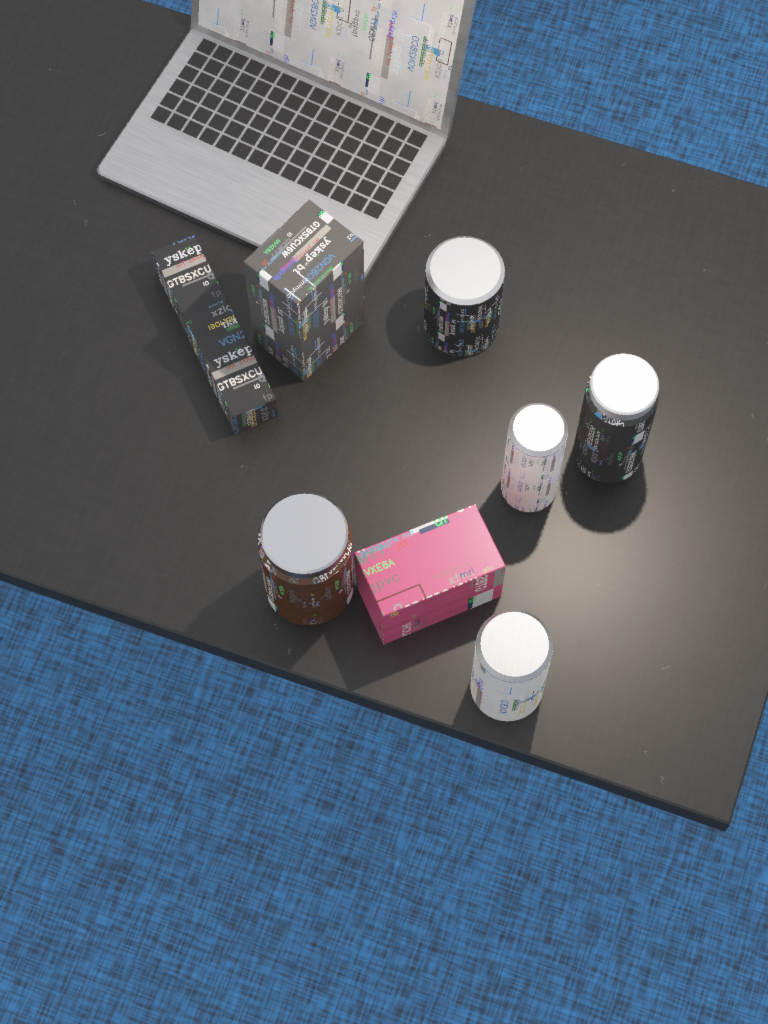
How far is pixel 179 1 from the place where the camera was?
3088 millimetres

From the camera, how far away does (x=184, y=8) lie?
10.115ft

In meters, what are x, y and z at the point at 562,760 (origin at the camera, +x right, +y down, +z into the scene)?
(0.160, 0.223, 1.726)

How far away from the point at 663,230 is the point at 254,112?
1.430ft

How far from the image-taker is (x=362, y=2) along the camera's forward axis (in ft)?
6.198

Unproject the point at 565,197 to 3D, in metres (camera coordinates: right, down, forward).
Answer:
(0.184, -0.319, 1.955)

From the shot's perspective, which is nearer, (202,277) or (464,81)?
(202,277)

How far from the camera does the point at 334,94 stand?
1.990 m

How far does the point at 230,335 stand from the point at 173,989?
101.5cm

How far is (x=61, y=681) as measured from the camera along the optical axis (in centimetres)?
264.4

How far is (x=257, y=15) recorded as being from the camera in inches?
77.40

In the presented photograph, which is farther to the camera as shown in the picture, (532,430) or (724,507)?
(724,507)

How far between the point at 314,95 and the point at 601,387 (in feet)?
1.650

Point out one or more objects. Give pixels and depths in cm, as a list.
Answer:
- can (463,295): 178.6 cm

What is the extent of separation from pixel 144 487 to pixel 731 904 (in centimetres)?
111.1

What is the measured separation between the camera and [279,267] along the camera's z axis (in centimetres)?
174.8

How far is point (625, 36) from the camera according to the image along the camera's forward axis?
3061mm

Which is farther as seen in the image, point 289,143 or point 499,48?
point 499,48
